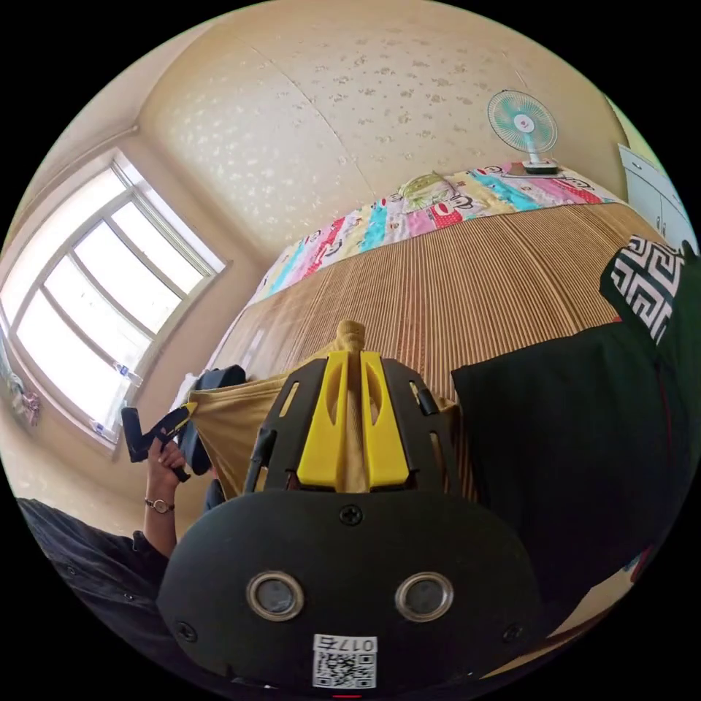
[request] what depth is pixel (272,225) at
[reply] That's 5.4ft.
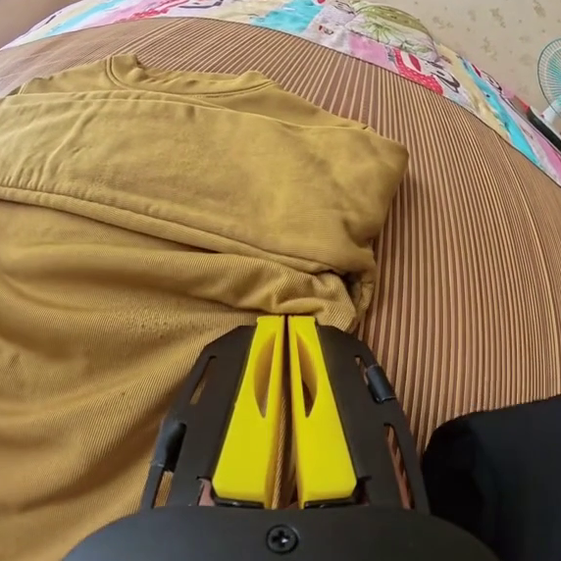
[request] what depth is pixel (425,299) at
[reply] That's 0.7ft.
